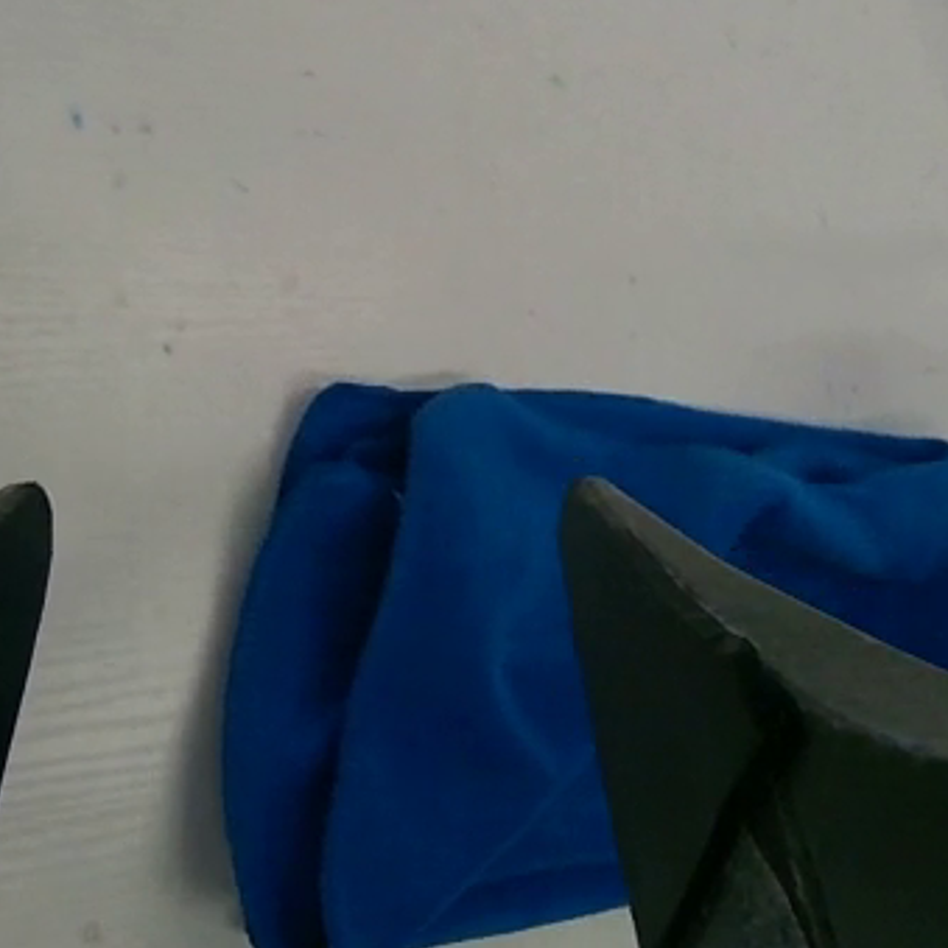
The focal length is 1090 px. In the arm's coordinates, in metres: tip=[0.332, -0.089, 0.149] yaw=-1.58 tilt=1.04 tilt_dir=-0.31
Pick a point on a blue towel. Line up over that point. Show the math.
Blue towel: at (415, 801)
Spot straight below the gripper: (74, 473)
Error right in the image ≈ 0.088 m
Error up in the image ≈ -0.086 m
Image right, in the arm's axes = (cos(yaw), sin(yaw)) = (cos(-1.58), sin(-1.58)) = (-0.009, -1.000)
Image up, in the arm's axes = (-sin(yaw), cos(yaw)) = (1.000, -0.009)
Move = error right * image right + error up * image up = 0.088 * (-0.009, -1.000) + (-0.086) * (1.000, -0.009) = (-0.087, -0.087) m
Goal = tip + move = (0.332, -0.089) + (-0.087, -0.087) = (0.245, -0.176) m
Distance to move = sqrt((-0.087)^2 + (-0.087)^2) = 0.123 m
Already lined up (within 0.02 m)? 0.123 >= 0.02, so no
